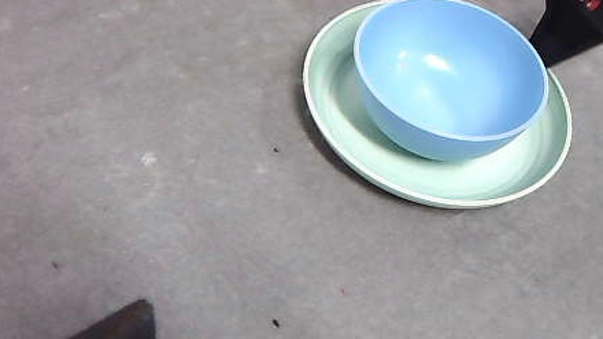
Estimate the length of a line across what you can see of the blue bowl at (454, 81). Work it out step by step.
Real size ≈ 13.1 cm
Edges: (359, 78), (546, 78)
Size in pixels = 546 - 359 = 187 px
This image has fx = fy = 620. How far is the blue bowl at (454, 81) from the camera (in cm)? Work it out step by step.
Distance = focal length * real size / size in pixels = 620 * 13.1 / 187 = 43.4 cm
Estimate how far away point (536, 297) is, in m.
0.393
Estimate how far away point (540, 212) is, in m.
0.435
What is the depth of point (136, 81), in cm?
43.1
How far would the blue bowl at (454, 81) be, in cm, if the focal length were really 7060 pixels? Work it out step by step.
Distance = focal length * real size / size in pixels = 7060 * 13.1 / 187 = 494.6 cm
